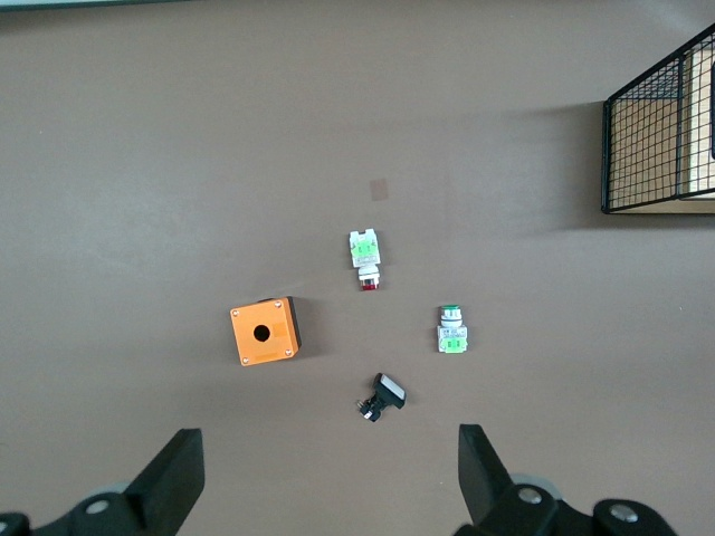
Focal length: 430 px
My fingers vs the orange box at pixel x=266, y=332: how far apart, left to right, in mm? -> left by 114 millimetres
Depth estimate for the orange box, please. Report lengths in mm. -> about 566 millimetres
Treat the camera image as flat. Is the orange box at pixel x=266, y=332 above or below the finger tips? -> above
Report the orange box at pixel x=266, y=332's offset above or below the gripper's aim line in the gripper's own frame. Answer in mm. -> down by 51 millimetres
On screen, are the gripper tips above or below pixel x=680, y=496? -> above
